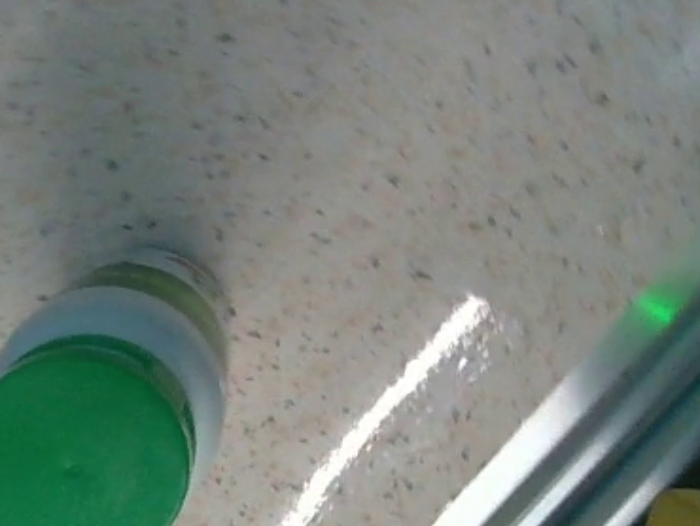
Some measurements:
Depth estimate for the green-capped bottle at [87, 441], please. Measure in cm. 11.9 cm
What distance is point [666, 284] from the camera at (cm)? 24.7 cm
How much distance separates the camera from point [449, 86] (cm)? 22.7 cm
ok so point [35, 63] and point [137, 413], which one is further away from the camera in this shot point [35, 63]
